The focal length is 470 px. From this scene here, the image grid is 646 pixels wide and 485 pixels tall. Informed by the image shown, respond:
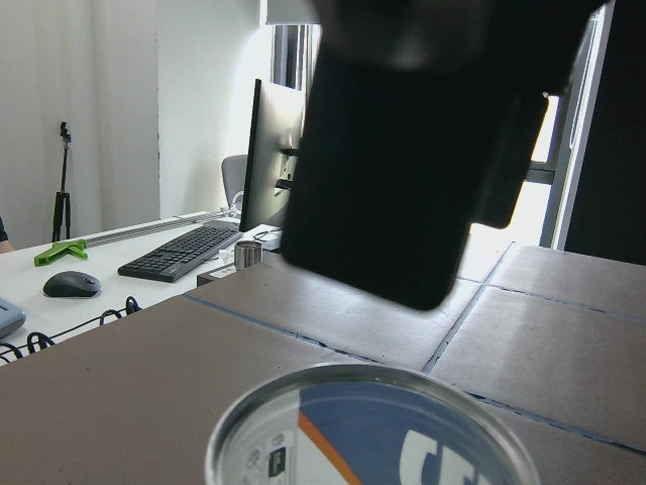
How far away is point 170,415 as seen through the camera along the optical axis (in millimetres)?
463

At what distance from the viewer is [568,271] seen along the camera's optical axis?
3.407 feet

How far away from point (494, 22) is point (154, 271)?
106.5 centimetres

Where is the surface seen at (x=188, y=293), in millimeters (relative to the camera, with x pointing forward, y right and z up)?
(757, -218, -78)

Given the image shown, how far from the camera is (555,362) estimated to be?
0.629m

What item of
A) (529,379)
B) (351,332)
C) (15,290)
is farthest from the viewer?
(15,290)

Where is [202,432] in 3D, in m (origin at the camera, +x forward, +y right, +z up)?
(0.442, -0.114, -0.177)

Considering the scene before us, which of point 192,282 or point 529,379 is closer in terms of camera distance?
point 529,379

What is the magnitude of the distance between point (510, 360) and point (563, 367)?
6.9 cm

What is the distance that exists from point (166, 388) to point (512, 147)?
1.556ft

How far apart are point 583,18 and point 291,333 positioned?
22.89 inches

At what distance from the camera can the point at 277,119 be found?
3.600 feet

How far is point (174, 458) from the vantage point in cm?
40.8

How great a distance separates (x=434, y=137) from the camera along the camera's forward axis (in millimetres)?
124

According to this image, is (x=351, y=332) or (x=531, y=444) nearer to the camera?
(x=531, y=444)

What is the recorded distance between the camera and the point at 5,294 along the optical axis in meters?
0.934

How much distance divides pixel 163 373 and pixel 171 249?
0.753 meters

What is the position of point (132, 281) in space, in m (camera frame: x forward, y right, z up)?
(1.047, -0.425, -0.081)

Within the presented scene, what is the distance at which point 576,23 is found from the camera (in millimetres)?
106

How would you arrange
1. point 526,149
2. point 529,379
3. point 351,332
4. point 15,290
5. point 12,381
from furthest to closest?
point 15,290
point 351,332
point 529,379
point 12,381
point 526,149

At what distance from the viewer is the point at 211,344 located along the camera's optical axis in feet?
1.985

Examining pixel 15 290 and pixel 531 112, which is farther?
pixel 15 290

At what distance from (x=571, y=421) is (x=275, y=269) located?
1.825ft
